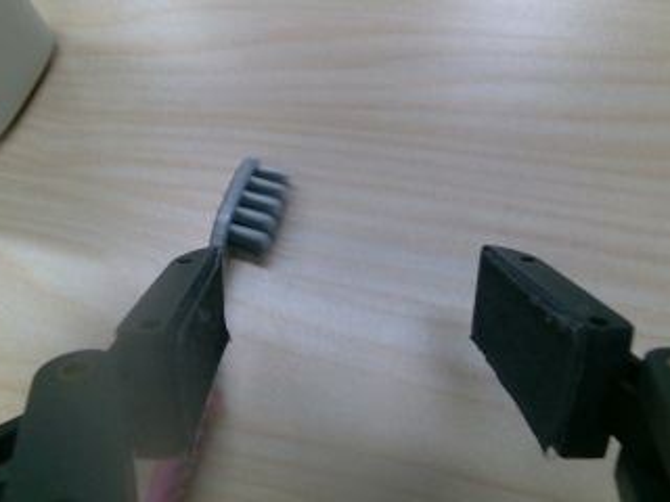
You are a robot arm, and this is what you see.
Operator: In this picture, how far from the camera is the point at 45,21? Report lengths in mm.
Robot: 167 mm.
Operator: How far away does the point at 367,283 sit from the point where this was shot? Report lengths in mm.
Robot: 137 mm.
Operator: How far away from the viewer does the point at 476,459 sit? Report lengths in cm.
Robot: 12.0 cm.
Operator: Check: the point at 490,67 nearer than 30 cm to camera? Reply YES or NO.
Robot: YES.
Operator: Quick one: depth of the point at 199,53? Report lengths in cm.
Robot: 17.1 cm.
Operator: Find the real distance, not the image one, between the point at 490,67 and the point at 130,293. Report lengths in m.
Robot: 0.143 m.
